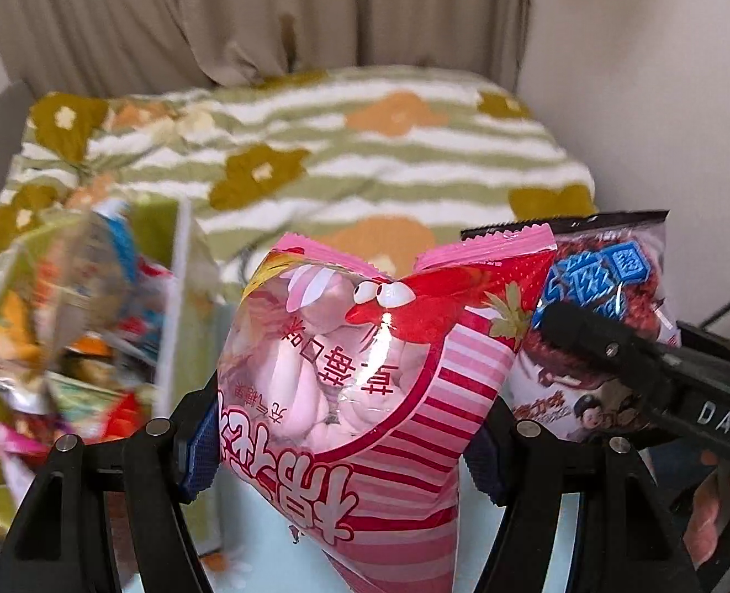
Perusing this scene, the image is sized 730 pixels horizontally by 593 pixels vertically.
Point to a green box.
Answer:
(70, 349)

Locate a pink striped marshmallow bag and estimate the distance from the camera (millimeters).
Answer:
(363,371), 78 millimeters

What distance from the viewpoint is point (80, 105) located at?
2.094 ft

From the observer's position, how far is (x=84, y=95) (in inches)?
32.27

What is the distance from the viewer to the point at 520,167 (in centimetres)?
77.0

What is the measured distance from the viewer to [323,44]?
95.5cm

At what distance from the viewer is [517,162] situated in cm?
77.9

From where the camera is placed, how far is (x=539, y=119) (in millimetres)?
980

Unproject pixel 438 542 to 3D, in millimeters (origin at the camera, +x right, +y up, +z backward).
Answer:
(21, -67, -73)

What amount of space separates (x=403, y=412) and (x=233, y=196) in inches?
29.00

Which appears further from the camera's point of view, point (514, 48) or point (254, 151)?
point (514, 48)

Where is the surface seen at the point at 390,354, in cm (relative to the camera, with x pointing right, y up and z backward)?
(0.6, -1.3, -7.7)

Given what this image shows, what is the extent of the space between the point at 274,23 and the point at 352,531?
1232mm

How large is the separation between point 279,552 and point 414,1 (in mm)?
1429

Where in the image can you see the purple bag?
(577,369)

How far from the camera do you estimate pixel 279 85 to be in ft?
3.098

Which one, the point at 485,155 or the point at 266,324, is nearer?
the point at 266,324

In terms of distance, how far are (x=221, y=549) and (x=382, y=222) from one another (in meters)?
0.603

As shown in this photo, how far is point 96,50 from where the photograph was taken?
69.7 cm

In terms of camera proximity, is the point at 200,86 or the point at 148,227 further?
the point at 200,86

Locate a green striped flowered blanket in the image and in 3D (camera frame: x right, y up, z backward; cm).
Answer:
[347,156], at (-3.9, 32.2, -73.7)
